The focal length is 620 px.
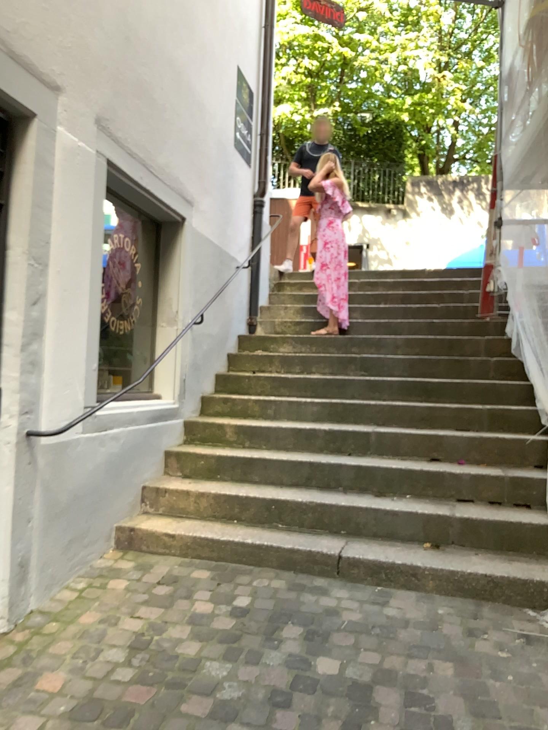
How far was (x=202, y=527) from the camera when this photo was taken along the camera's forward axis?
3346 mm

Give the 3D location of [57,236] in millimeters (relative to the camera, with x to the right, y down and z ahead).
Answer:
(-963, -557, 2719)

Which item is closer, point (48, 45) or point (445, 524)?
point (48, 45)

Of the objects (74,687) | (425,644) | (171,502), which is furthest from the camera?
(171,502)

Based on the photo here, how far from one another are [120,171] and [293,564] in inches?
89.3

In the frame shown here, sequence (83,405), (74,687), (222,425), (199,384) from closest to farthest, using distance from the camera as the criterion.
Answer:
(74,687) < (83,405) < (222,425) < (199,384)

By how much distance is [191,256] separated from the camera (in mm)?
4492

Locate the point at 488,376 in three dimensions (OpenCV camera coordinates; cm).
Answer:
(155, 10, 449)

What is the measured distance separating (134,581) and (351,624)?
105 cm

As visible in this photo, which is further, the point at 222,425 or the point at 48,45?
the point at 222,425

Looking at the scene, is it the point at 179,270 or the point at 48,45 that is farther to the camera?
the point at 179,270

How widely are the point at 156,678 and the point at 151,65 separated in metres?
3.20

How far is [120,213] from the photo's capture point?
3.91 meters

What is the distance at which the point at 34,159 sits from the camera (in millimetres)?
2594

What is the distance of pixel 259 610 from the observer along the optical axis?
2664 mm

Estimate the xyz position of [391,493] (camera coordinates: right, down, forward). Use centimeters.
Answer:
(67, 75, 355)

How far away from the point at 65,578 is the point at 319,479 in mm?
1522

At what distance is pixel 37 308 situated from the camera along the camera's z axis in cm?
262

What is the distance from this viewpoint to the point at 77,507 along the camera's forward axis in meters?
2.96

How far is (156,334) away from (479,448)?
2.27 m

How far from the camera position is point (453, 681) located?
217cm

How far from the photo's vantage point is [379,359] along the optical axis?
4.94 meters

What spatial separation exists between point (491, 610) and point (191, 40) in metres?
3.97
